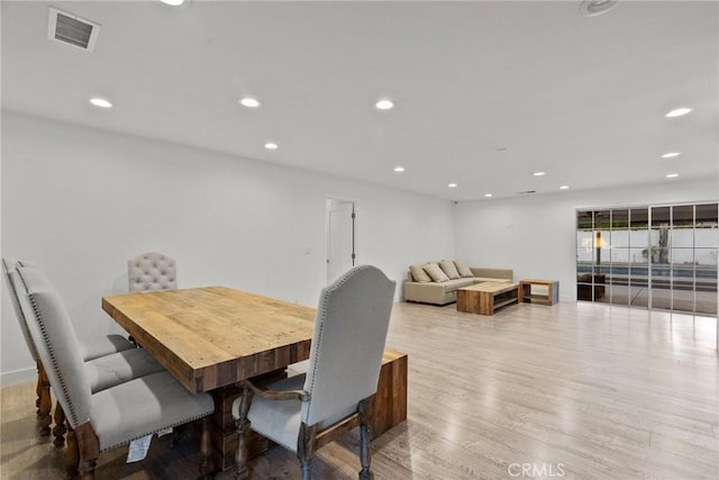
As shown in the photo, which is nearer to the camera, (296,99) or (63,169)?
(296,99)

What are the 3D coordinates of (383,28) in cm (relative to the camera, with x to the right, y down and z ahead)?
(13, -112, 173)

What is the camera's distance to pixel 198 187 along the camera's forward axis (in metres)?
4.03

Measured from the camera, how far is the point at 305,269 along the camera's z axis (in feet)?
17.1

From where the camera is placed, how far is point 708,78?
2.22 m

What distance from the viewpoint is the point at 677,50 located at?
1899 millimetres

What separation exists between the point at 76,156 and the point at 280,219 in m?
2.37

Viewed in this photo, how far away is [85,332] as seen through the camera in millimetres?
3256

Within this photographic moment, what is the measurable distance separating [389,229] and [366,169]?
1.96 metres

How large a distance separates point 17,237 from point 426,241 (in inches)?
268

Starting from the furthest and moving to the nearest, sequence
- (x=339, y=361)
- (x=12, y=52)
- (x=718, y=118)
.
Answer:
(x=718, y=118)
(x=12, y=52)
(x=339, y=361)

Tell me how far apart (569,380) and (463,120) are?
2562 millimetres

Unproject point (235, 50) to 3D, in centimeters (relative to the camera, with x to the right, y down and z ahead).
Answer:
(-74, -113, 194)

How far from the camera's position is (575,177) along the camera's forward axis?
18.3 feet

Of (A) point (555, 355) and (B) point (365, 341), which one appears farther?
(A) point (555, 355)

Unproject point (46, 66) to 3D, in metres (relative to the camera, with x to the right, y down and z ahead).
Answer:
(-2.07, -1.14, 2.15)

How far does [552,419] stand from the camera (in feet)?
7.51

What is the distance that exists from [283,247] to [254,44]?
3.32m

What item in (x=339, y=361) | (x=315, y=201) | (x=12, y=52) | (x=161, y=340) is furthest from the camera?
(x=315, y=201)

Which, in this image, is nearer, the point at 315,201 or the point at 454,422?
the point at 454,422

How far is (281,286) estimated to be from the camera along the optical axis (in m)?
4.88

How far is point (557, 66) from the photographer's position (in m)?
2.10

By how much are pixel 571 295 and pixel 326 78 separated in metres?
7.25
